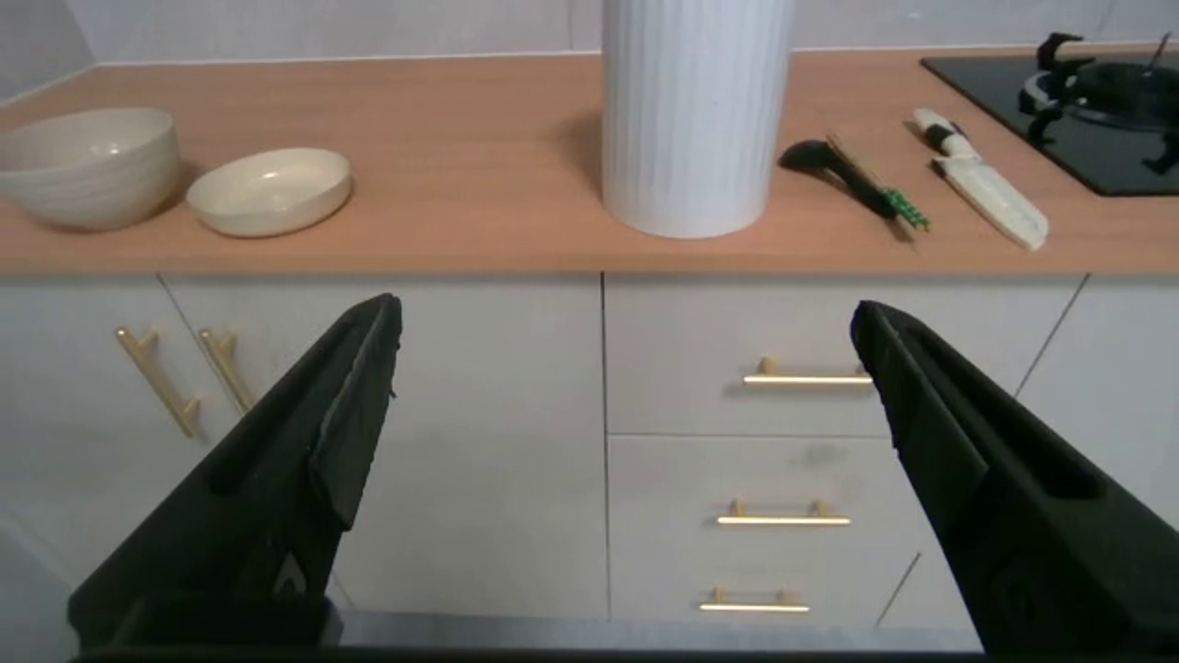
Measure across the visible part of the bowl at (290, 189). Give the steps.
True span ≈ 12.7 cm
Endpoints: (193, 206), (351, 180)
Span in pixels = √((351 − 193)² + (206 − 180)²) = 160 px
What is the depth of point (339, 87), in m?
0.788
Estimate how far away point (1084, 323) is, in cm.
48.8
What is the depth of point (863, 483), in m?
0.638
